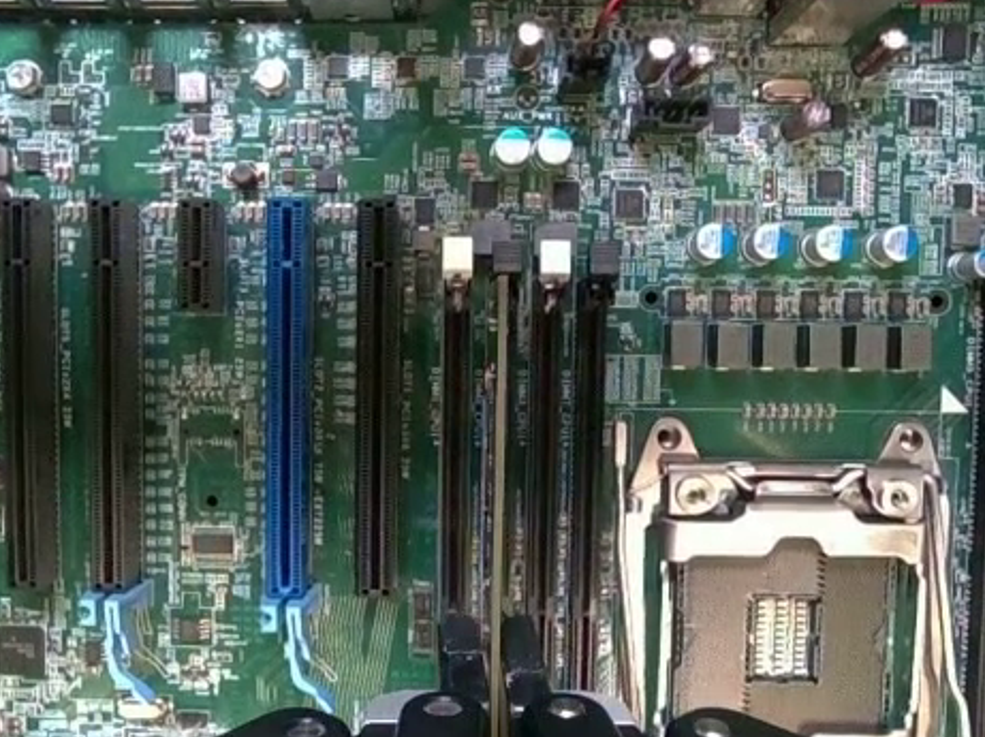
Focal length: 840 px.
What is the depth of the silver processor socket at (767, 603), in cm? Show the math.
Real size ~ 6.5 cm
Endpoints: (664, 602), (950, 607)
Apparent size = sqrt((950 - 664)**2 + (607 - 602)**2) = 286 px
Depth = focal length * real size / apparent size = 840 * 6.5 / 286 = 19.1 cm
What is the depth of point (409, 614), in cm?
20.0
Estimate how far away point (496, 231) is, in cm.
19.1
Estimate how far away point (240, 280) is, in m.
0.197
